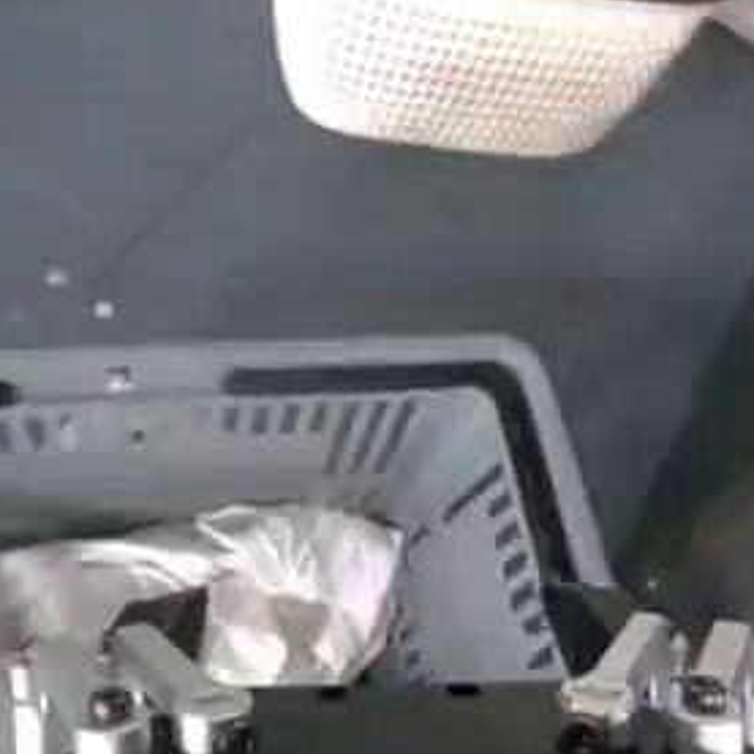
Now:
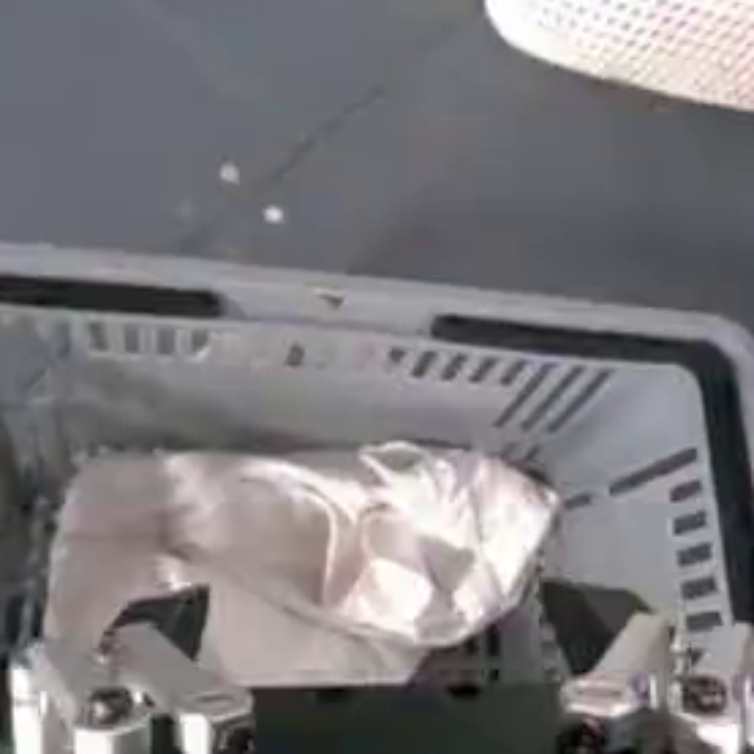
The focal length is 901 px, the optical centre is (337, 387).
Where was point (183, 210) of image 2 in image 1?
[11, 318]
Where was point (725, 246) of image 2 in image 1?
[540, 283]
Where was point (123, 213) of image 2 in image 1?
out of view
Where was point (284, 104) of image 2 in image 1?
[103, 204]
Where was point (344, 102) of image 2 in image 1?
[162, 194]
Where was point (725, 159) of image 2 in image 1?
[530, 203]
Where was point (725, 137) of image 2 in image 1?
[528, 183]
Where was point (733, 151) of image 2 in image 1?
[537, 194]
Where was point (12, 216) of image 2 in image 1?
out of view
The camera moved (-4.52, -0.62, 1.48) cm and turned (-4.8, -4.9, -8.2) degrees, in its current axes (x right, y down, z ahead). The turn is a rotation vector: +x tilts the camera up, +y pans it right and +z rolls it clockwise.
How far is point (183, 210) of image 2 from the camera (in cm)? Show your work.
Match in image 1: (11, 318)
Lens distortion: small
Without the rotation = (11, 318) rotated by (4.8, 4.9, 8.2) degrees = (110, 205)
Disparity in x = 110 - 183 = -73 px
Pixels from centre = 110 - 337 = -227 px
Depth = (focal length · move right - pixels from centre · move ahead) / disparity = (901 · (-4.52) - (-227) · 1.48) / (-73) = (-4072.52 - (-335.96)) / (-73) = -3736.56 / (-73) = 51.2 cm
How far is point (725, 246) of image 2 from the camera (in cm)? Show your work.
Match in image 1: (540, 283)
Lens distortion: small
Without the rotation = (540, 283) rotated by (4.8, 4.9, 8.2) degrees = (644, 239)
Disparity in x = 644 - 725 = -81 px
Pixels from centre = 644 - 337 = 307 px
Depth = (focal length · move right - pixels from centre · move ahead) / disparity = (901 · (-4.52) - 307 · 1.48) / (-81) = (-4072.52 - 454.36) / (-81) = -4526.88 / (-81) = 55.9 cm
